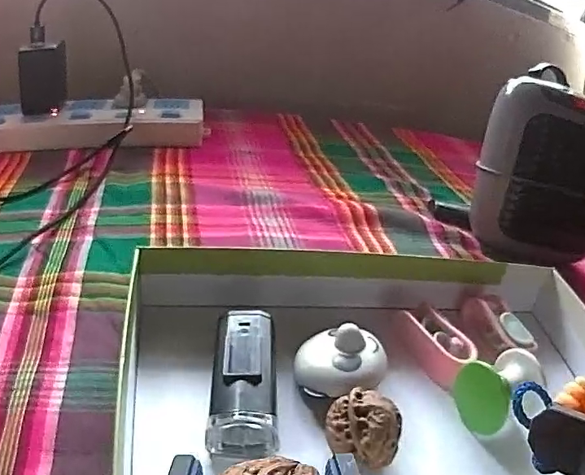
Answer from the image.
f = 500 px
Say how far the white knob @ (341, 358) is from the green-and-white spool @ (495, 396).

6.9 cm

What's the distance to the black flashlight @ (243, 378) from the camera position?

18.2 cm

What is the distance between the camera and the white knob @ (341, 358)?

20.1 cm

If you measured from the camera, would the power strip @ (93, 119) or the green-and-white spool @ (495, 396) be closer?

the green-and-white spool

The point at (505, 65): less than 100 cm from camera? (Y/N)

Y

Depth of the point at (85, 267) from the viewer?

26.3 cm

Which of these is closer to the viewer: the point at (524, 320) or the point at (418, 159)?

the point at (524, 320)

